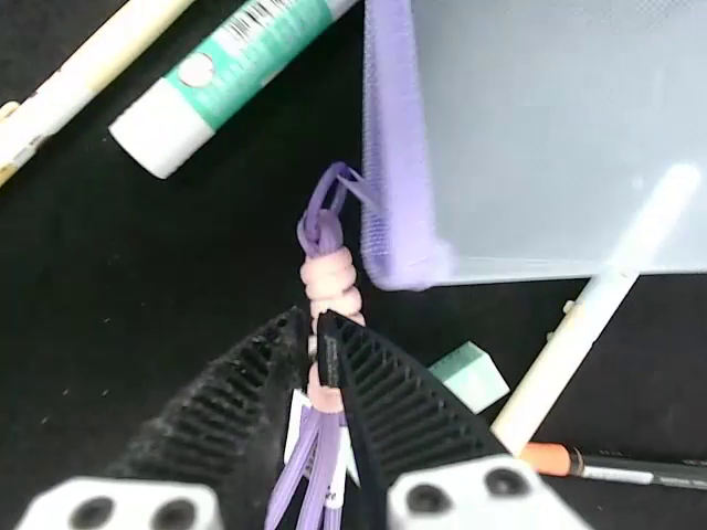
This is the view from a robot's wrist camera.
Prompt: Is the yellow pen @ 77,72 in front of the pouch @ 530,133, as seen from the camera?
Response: yes

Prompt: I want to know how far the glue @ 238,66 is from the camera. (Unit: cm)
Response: 14.0 cm

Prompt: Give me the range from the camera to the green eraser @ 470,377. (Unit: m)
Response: 0.170 m

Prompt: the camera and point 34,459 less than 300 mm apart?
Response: yes

